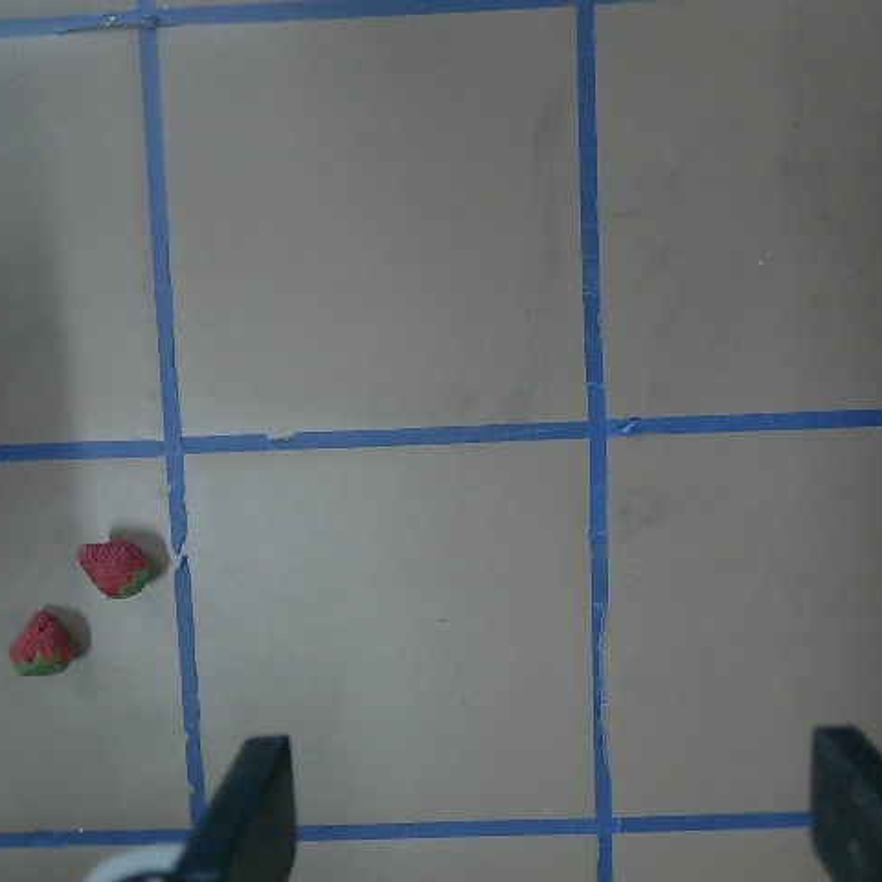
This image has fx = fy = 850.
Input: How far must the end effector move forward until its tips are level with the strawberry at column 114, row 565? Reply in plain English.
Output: That'd be 30.5 cm.
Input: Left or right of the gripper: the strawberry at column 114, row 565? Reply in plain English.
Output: My answer: left.
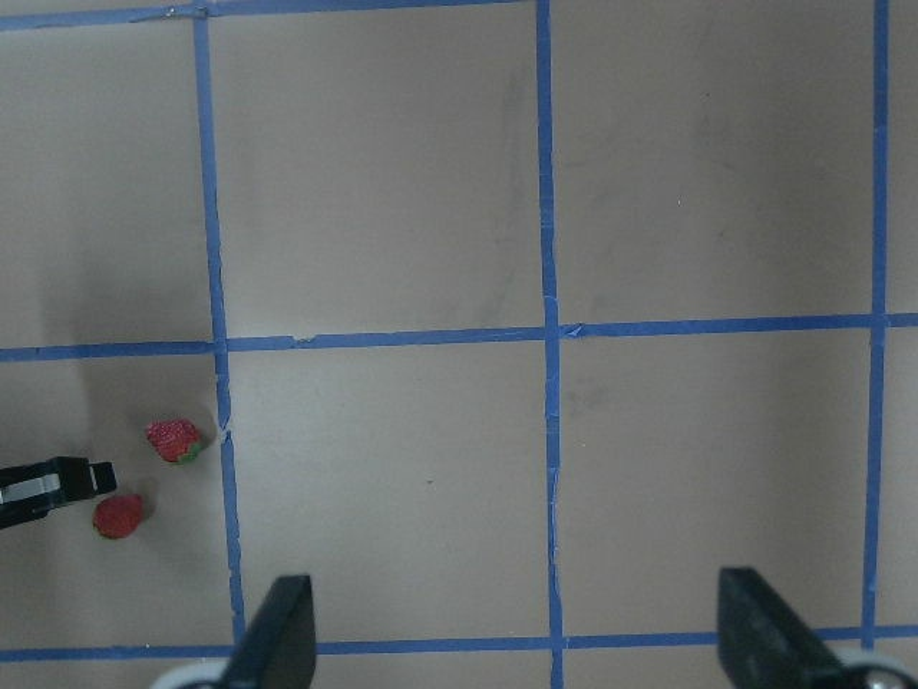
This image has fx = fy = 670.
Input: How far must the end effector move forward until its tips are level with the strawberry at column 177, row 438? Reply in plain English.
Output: That'd be 30.5 cm.
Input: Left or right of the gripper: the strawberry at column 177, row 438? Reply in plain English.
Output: My answer: left.
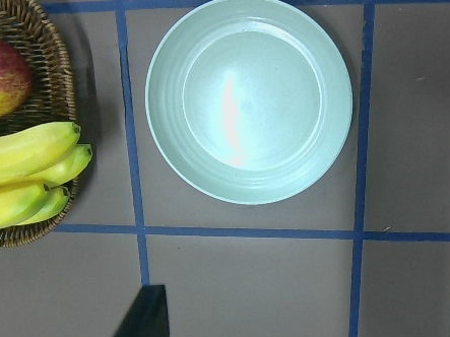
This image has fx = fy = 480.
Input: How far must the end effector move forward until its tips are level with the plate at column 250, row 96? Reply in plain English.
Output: That'd be 32.5 cm.
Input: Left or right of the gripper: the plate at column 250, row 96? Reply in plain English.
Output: My answer: left.
